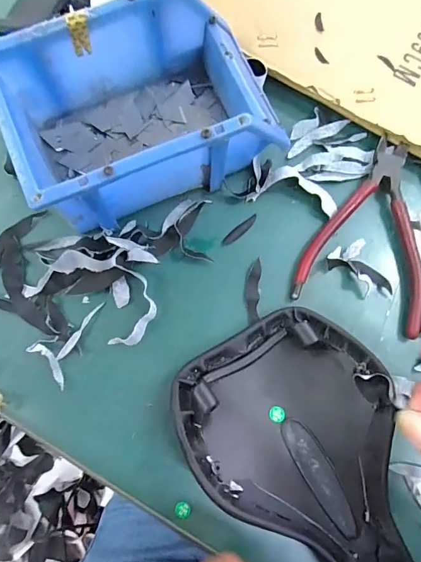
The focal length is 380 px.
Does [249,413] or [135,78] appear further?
[135,78]

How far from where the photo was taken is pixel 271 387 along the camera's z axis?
256 millimetres

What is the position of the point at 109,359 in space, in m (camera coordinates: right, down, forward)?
(-0.074, 0.058, 0.278)

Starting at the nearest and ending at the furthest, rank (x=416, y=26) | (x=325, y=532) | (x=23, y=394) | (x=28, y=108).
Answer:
(x=325, y=532) < (x=23, y=394) < (x=28, y=108) < (x=416, y=26)

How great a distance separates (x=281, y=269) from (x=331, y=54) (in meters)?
0.182

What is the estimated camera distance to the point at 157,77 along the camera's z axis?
12.53 inches

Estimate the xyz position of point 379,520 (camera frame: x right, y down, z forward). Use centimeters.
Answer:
(10.4, 14.9, 23.3)

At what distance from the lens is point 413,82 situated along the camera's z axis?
12.32 inches

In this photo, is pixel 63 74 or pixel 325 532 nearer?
pixel 325 532

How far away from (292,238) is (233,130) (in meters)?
0.100

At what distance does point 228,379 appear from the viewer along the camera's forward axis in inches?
10.07

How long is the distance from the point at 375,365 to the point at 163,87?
0.267m

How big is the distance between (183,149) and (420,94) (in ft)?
0.687

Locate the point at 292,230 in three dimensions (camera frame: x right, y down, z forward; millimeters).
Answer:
(64, -39, 301)

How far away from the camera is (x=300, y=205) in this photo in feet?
0.997

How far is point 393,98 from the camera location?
1.017ft

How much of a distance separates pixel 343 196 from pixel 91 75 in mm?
214

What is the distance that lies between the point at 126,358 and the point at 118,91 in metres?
0.216

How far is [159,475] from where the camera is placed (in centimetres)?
25.7

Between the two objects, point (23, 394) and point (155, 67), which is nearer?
point (23, 394)

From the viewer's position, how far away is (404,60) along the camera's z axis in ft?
1.039

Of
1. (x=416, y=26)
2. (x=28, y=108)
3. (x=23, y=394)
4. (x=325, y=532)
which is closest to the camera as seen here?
(x=325, y=532)

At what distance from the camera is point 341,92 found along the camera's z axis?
0.310 meters
